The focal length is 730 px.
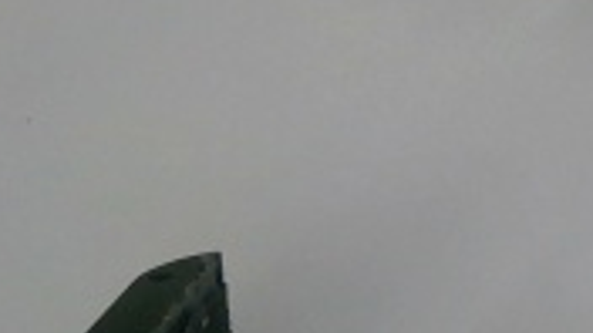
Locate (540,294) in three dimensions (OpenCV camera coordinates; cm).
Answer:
(7.0, 3.6, 20.0)

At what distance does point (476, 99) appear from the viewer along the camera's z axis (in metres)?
0.25

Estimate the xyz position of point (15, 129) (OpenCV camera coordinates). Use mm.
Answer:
(-88, -11, 248)

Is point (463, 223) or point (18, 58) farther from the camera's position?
point (18, 58)

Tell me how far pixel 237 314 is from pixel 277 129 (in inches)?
2.70

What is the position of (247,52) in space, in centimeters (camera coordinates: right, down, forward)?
(-1.6, -3.9, 26.8)

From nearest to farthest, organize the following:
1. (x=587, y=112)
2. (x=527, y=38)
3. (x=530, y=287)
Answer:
(x=530, y=287)
(x=587, y=112)
(x=527, y=38)

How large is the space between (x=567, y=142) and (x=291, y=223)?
0.10 metres

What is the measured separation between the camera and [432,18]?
277 millimetres

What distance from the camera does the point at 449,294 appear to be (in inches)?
7.92

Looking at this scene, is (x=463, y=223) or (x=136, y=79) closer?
(x=463, y=223)

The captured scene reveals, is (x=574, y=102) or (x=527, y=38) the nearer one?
(x=574, y=102)

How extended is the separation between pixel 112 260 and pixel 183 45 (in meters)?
0.09

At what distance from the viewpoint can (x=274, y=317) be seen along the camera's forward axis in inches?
7.84

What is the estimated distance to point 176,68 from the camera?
0.26m

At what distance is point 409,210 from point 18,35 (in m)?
0.15

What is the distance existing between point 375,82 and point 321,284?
0.272ft

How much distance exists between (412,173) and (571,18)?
100 mm

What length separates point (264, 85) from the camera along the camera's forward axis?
0.842 ft

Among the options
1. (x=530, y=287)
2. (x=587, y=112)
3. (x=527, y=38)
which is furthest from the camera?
(x=527, y=38)

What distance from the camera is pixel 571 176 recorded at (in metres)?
0.23

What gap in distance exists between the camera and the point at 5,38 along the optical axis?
0.28 m

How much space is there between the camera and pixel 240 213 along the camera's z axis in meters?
0.22
